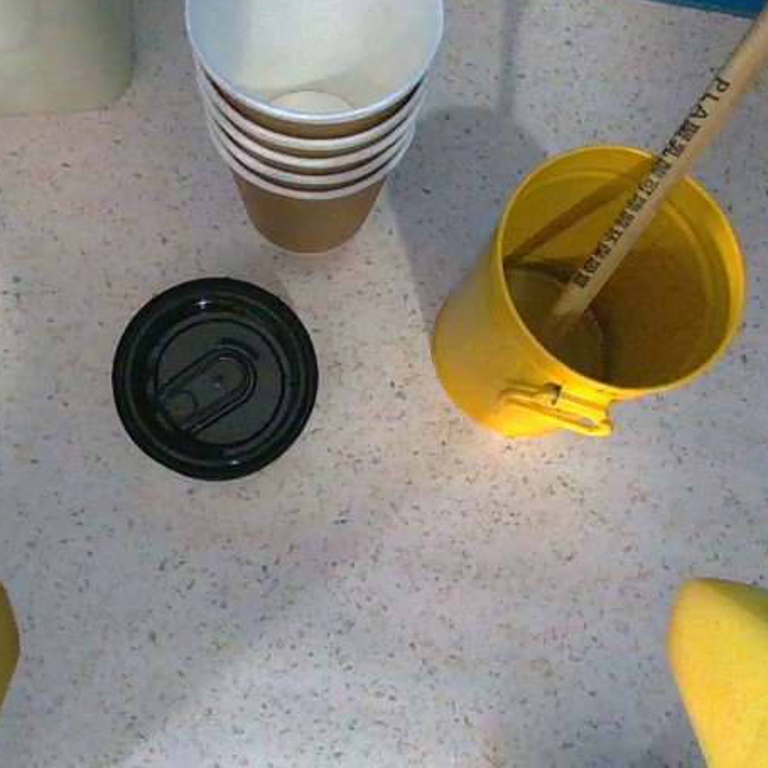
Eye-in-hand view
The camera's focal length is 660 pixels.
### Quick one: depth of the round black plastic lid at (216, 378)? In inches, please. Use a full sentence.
Measured from the camera, the round black plastic lid at (216, 378) is 12.1 inches away.

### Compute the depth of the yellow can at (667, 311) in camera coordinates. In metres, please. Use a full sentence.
Looking through the camera, the yellow can at (667, 311) is about 0.282 metres away.

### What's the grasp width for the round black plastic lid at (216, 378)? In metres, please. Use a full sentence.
Edge to edge, the round black plastic lid at (216, 378) spans 0.088 metres.

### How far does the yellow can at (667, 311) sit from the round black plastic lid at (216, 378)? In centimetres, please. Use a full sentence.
A straight line from the round black plastic lid at (216, 378) to the yellow can at (667, 311) would be 20.1 centimetres long.

